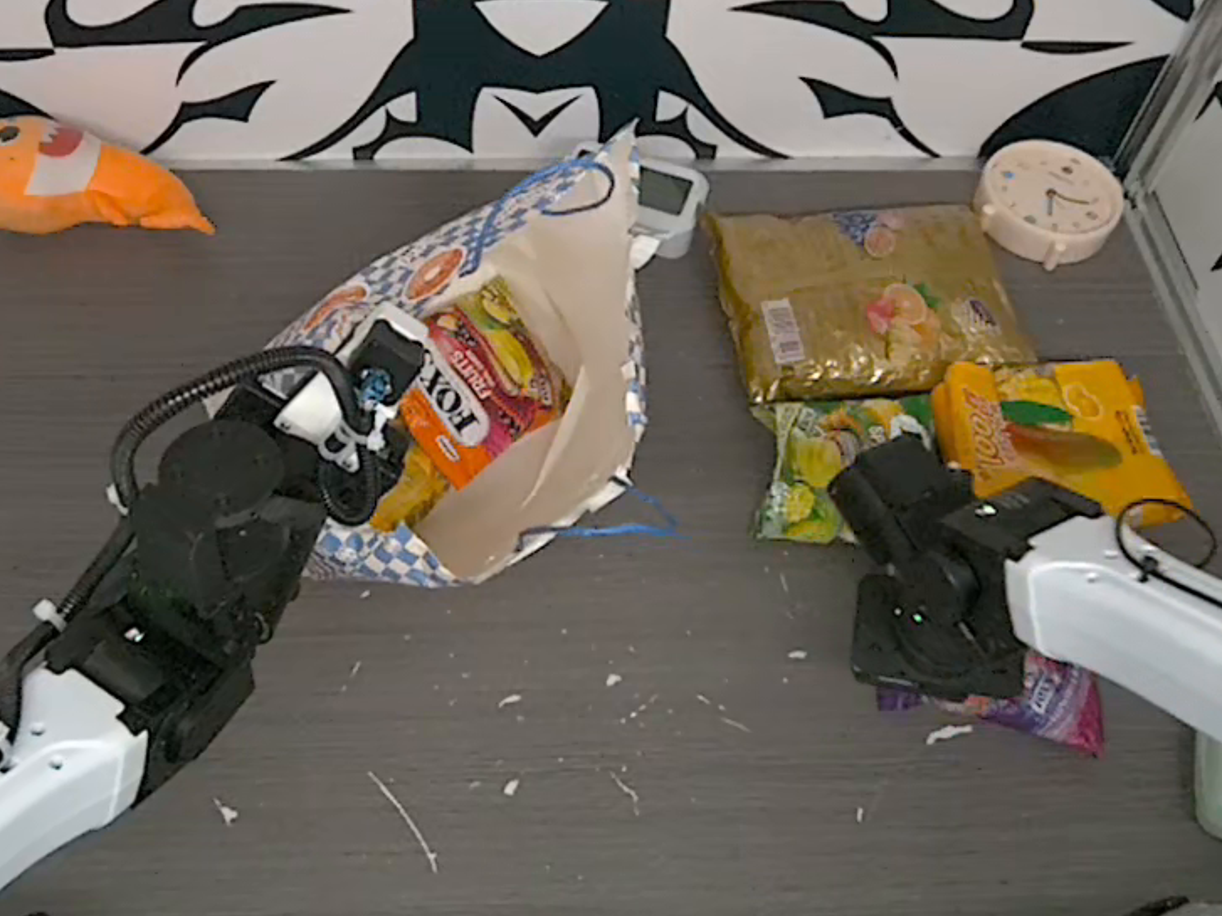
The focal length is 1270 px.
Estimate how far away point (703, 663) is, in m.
0.93
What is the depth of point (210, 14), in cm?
115.1
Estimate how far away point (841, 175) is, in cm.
123.2
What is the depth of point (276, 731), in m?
0.89
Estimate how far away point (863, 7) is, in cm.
115.5
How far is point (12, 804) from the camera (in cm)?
51.6
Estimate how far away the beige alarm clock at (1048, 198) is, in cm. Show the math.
Real size ≈ 13.1 cm
Edges: (998, 149), (1098, 248)
Size in pixels = √((1098 − 998)² + (248 − 149)²) = 141 px
Depth = focal length × real size ÷ size in pixels = 1270 × 13.1 ÷ 141 = 118.0 cm
